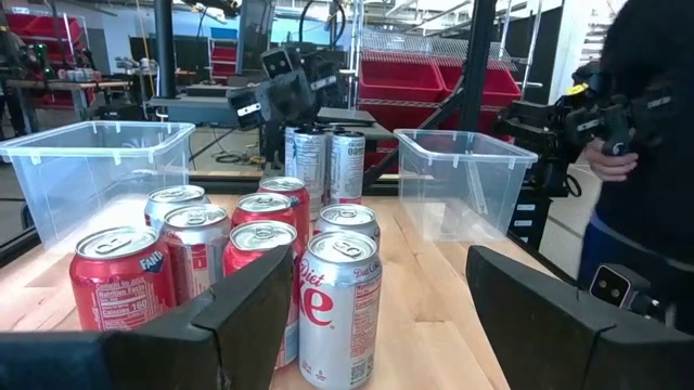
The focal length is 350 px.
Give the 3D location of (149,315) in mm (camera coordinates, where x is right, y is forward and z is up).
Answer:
(-151, 261, -88)

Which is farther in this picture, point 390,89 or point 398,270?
point 390,89

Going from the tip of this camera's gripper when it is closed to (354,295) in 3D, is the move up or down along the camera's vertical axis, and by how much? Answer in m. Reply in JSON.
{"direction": "down", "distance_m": 0.051}

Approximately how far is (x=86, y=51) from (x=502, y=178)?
557.2 centimetres

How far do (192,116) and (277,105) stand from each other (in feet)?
2.26

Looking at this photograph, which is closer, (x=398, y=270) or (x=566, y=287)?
(x=566, y=287)

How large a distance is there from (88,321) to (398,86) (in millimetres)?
2506

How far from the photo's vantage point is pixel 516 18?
2660 mm

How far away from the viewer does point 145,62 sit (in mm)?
4822

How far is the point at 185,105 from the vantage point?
108.4cm

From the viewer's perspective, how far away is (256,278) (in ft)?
0.26

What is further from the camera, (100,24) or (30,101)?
(100,24)

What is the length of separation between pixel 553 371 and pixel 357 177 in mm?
544

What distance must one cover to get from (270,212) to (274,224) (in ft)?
0.11

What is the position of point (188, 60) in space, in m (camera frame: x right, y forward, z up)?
(-1.852, 3.987, 1.583)

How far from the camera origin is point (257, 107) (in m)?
0.57

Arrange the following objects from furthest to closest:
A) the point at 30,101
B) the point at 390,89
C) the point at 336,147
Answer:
the point at 30,101 > the point at 390,89 > the point at 336,147

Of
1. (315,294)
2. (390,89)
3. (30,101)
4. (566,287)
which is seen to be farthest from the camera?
(30,101)

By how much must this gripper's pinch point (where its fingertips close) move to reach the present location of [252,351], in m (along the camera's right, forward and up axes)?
(-0.030, -0.037, -0.013)

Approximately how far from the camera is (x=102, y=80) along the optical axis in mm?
4565

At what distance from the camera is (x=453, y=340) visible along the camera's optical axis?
1.164 feet

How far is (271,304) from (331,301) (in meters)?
0.18

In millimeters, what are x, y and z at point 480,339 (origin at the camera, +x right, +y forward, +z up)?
(134, 359, -145)

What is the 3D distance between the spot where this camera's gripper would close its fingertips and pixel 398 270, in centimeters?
38.5

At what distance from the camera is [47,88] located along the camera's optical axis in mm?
4002

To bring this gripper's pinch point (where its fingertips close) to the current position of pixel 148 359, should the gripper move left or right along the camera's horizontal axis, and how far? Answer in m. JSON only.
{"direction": "left", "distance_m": 0.034}

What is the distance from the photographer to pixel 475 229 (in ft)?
1.88
